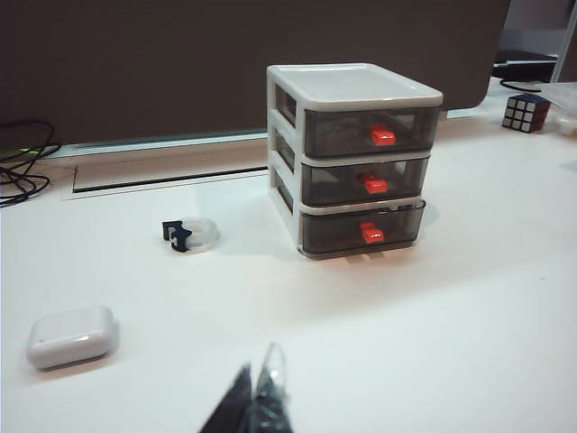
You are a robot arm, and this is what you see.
Prompt: Distance of the surface at column 161, row 50 relative to the surface at column 75, row 401?
A: 506 millimeters
B: 114 millimeters
C: 240 millimeters
Response: A

Prompt: From where this photo was taken, how far away is the surface at column 219, row 344?
A: 99 millimeters
B: 312 millimeters
C: 176 millimeters
D: 56 millimeters
Response: B

Prompt: whats closer to the camera the surface at column 161, row 50 or the surface at column 462, row 213
A: the surface at column 462, row 213
B: the surface at column 161, row 50
Response: A

Prompt: If I'm looking through this camera, how far away is the surface at column 257, row 191?
A: 254 millimeters
B: 542 millimeters
Response: B

Prompt: ok so the surface at column 75, row 401 and the surface at column 319, row 244, which one is further away from the camera in this shot
A: the surface at column 319, row 244
B: the surface at column 75, row 401
Response: A

Prompt: Now find how far the surface at column 319, row 244 is from the surface at column 494, row 358.
A: 176 millimeters
B: 81 millimeters
Response: A

Prompt: Need depth of the surface at column 494, row 358 from the camera.
A: 650 millimeters
B: 309 millimeters
Response: B

